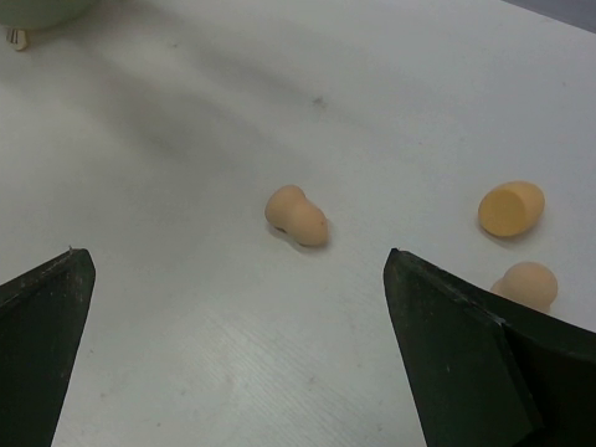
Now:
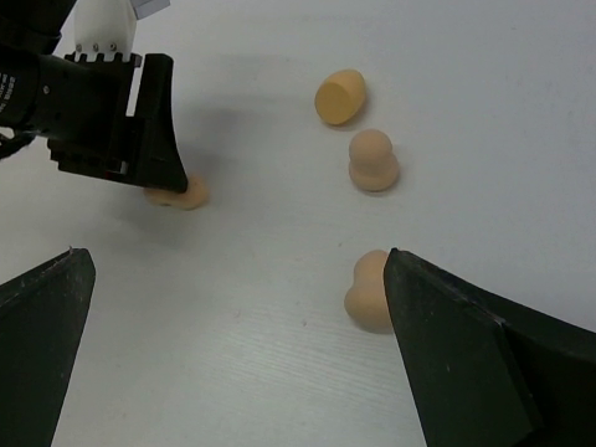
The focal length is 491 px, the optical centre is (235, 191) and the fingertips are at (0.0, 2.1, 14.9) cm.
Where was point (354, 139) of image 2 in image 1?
[516, 267]
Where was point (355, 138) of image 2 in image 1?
[518, 266]
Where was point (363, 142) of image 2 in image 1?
[529, 274]
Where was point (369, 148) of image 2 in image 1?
[533, 284]
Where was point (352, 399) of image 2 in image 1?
out of view
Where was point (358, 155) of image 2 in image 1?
[514, 287]
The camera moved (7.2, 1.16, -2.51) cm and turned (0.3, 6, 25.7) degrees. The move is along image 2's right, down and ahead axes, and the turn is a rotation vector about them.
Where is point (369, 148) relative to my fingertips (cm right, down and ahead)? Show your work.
Match in image 1: (533, 284)
Lens distortion: small
Without the rotation = (533, 284) rotated by (-0.3, -6, -25.7) degrees = (479, 161)
Disparity in x = 479 - 369 = 110 px
Pixels from centre = 479 - 235 = 244 px
Depth = (focal length * move right - pixels from centre * move ahead) / disparity = (491 * 7.2 - 244 * (-2.51)) / 110 = (3535.2 - (-612.44)) / 110 = 4147.64 / 110 = 37.7 cm
Right of the camera = (x - centre x) * depth / focal length = (369 - 235) * 37.7 / 491 = 10.3 cm
Down from the camera = (y - centre y) * depth / focal length = (148 - 191) * 37.7 / 491 = -3.3 cm
Offset = (right, down, depth) - fingertips = (10.3, -3.3, 37.7) - (0.0, 2.1, 14.9) = (10.3, -5.4, 22.8) cm
Would closing now pinch that exact spot? no
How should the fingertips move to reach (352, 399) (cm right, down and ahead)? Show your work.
Match in image 1: out of view, so can't triangulate
Depth by eye: about 33.0 cm
Right of the camera = (x - centre x) * depth / focal length = (352 - 235) * 33.0 / 491 = 7.9 cm
Down from the camera = (y - centre y) * depth / focal length = (399 - 191) * 33.0 / 491 = 14.0 cm
Offset = (right, down, depth) - fingertips = (7.9, 14.0, 33.0) - (0.0, 2.1, 14.9) = (7.9, 11.9, 18.1) cm
Would closing now pinch that exact spot? no
